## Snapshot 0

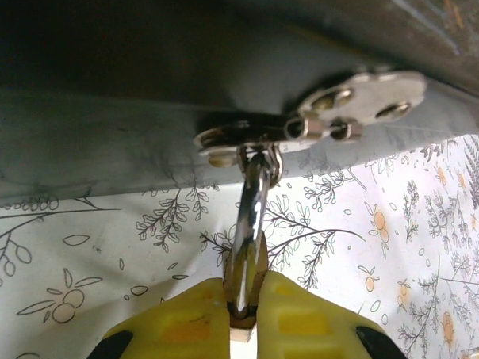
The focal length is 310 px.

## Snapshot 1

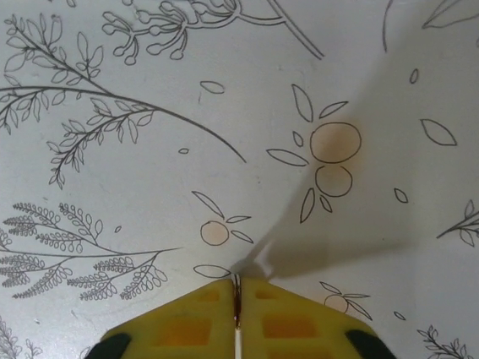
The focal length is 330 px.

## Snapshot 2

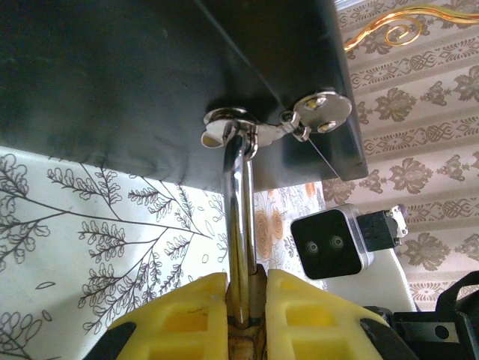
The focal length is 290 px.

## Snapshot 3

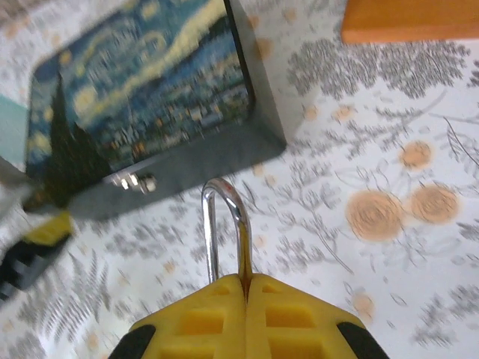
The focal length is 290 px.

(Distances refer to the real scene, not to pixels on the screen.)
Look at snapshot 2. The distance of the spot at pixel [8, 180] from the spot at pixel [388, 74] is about 64.5 cm.
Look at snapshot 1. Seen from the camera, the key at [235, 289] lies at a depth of 8.9 cm.
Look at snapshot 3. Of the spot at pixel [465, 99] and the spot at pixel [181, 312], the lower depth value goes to the spot at pixel [181, 312].
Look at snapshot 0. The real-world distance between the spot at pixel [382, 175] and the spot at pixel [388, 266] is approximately 6.1 cm.
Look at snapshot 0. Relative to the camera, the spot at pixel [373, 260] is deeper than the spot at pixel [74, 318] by 9.8 cm.
